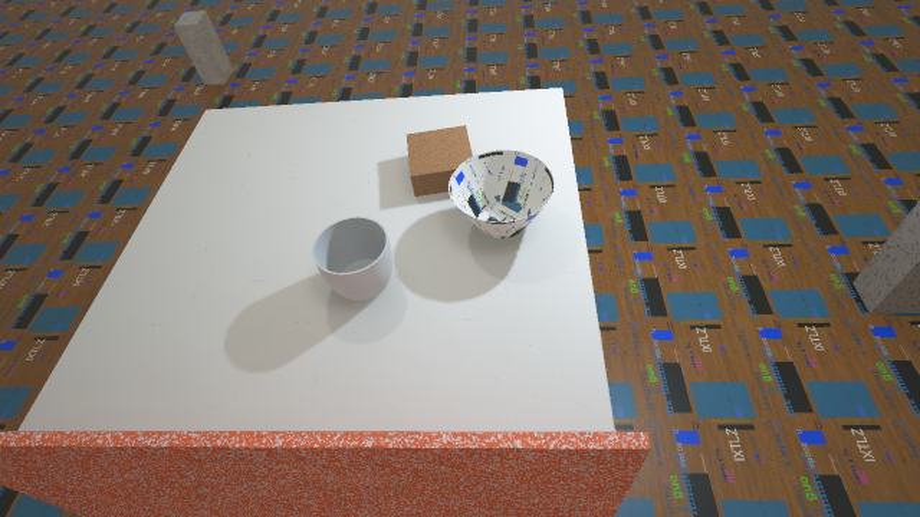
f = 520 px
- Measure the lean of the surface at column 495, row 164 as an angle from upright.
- 26°
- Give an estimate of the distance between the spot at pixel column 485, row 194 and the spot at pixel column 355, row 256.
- 30 centimetres
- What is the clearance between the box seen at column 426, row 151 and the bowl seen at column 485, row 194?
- 3 centimetres
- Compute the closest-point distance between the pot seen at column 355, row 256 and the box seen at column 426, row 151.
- 17 centimetres
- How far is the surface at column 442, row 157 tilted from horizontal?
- 0°
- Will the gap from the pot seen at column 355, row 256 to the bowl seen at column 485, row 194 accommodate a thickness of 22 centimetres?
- nope
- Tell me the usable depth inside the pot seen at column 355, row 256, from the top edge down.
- 10 centimetres
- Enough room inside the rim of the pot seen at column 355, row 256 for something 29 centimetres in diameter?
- nope
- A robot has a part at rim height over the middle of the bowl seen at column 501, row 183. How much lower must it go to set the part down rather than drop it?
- 10 centimetres
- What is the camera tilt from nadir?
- 40°
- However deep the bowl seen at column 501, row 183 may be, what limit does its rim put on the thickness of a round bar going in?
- 20 centimetres
